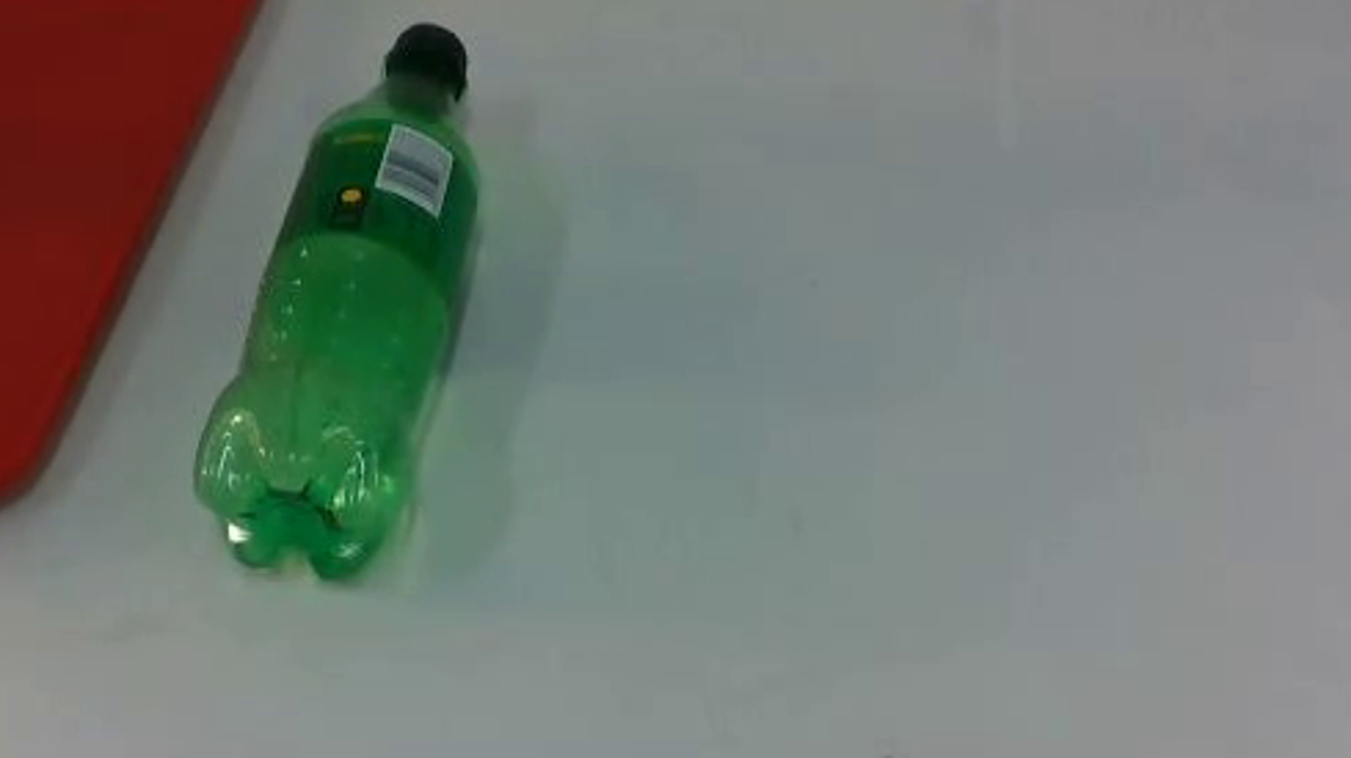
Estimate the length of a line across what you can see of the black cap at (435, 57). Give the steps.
Actual span ≈ 2.7 cm
Edges: (396, 45), (467, 68)
Apparent span = sqrt((467 - 396)^2 + (68 - 45)^2) = 75 px
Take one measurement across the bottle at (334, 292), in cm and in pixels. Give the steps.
Actual span ≈ 6.0 cm
Edges: (266, 270), (449, 331)
Apparent span = sqrt((449 - 266)^2 + (331 - 270)^2) = 193 px
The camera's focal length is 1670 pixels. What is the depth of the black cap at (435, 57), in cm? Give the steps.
Distance = focal length * actual span / apparent span = 1670 * 2.7 / 75 = 60.1 cm
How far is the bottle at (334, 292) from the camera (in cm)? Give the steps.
Distance = focal length * actual span / apparent span = 1670 * 6.0 / 193 = 51.9 cm
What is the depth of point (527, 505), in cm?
52.6
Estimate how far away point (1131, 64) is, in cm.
66.4
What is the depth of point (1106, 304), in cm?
57.6
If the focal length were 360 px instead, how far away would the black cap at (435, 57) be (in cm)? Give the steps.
Distance = focal length * actual span / apparent span = 360 * 2.7 / 75 = 13.0 cm
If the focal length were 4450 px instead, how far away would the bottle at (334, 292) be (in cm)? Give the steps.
Distance = focal length * actual span / apparent span = 4450 * 6.0 / 193 = 138.3 cm
